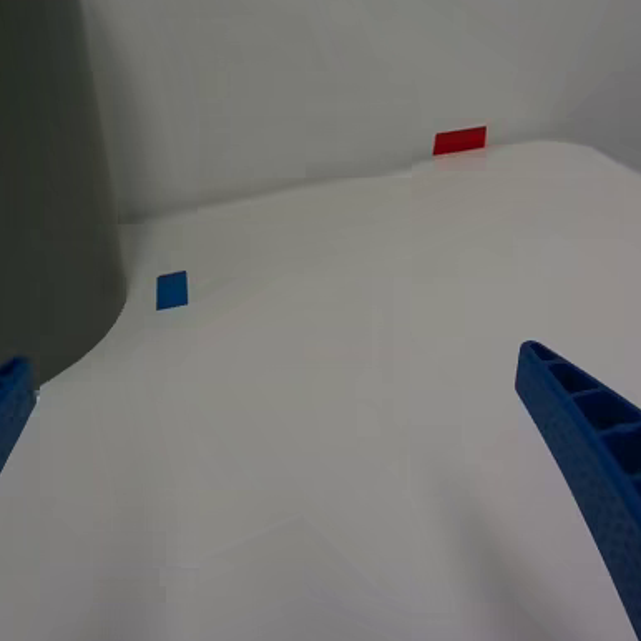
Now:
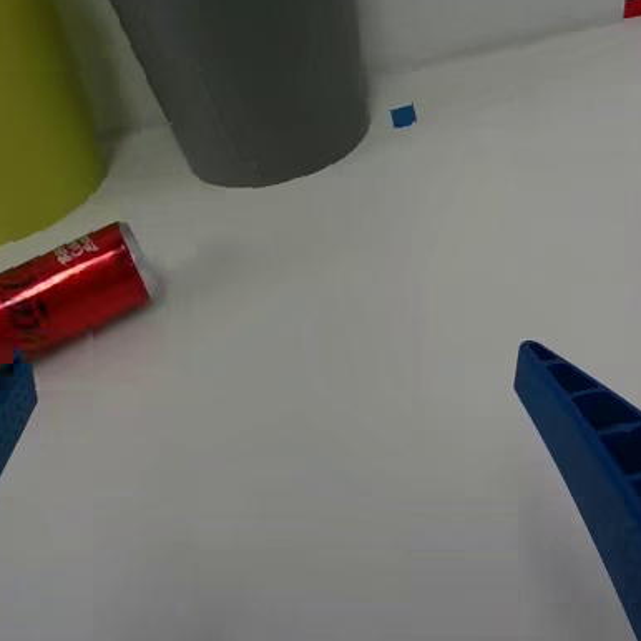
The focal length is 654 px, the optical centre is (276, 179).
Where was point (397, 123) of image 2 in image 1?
[162, 304]
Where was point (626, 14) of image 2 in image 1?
[436, 151]
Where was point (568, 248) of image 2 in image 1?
[380, 572]
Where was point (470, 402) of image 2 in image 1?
out of view
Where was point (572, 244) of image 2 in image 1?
[384, 563]
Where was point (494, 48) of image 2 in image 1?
[291, 187]
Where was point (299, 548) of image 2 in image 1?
out of view
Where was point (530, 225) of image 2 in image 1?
[326, 514]
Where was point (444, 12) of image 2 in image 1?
[230, 144]
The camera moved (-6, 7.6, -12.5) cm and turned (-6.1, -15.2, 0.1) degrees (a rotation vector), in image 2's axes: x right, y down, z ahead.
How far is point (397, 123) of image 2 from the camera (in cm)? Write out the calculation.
Same point in image 1: (162, 304)
Lens distortion: small
Corrected for the turn = (162, 304) rotated by (6.1, 15.2, -0.1) degrees = (337, 232)
Disparity in y = 232 − 123 = 109 px
Pixels from centre = 232 − 179 = 53 px
Depth = (focal length × move down − pixels from centre × move ahead) ÷ disparity = (654 × 7.6 − 53 × (-12.5)) ÷ 109 = (4970.4 − (-662.5)) ÷ 109 = 5632.9 ÷ 109 = 51.7 cm
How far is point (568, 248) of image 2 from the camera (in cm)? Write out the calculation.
Same point in image 1: (380, 572)
Lens distortion: small
Corrected for the turn = (380, 572) rotated by (6.1, 15.2, -0.1) degrees = (559, 509)
Disparity in y = 509 − 248 = 261 px
Pixels from centre = 509 − 179 = 330 px
Depth = (focal length × move down − pixels from centre × move ahead) ÷ disparity = (654 × 7.6 − 330 × (-12.5)) ÷ 261 = (4970.4 − (-4125)) ÷ 261 = 9095.4 ÷ 261 = 34.8 cm
